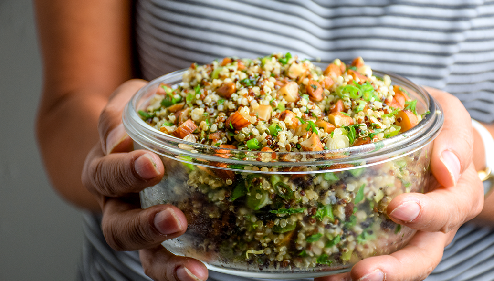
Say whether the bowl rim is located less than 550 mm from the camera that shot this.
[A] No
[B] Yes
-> B
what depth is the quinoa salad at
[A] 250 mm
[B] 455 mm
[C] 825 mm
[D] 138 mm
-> A
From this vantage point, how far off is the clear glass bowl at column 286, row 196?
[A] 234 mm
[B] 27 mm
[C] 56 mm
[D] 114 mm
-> A
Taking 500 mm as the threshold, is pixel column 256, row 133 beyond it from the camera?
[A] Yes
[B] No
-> B
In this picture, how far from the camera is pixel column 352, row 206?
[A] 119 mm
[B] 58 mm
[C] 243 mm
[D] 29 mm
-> C
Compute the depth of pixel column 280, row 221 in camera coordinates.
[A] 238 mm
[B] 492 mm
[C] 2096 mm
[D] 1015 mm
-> A
